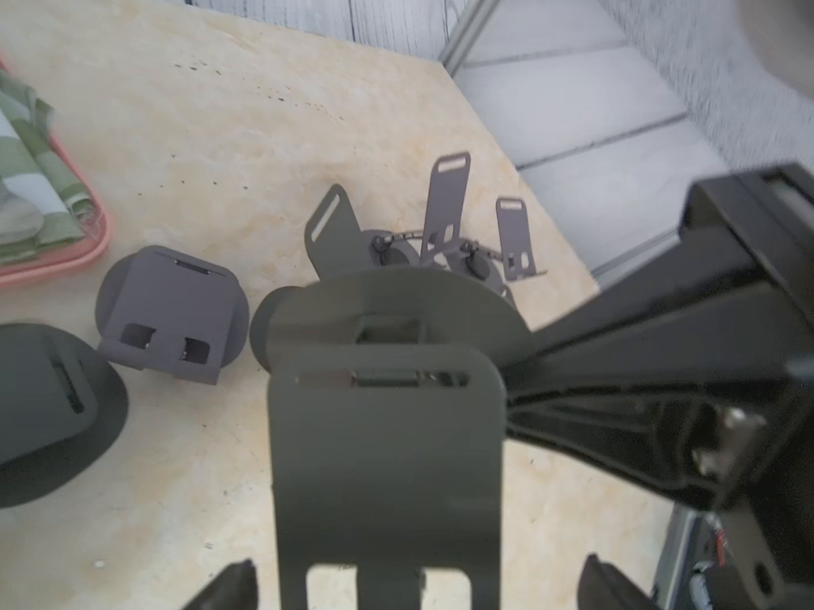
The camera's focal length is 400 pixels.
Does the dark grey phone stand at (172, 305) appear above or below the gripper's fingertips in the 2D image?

above

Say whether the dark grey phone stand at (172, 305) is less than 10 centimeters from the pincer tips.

no

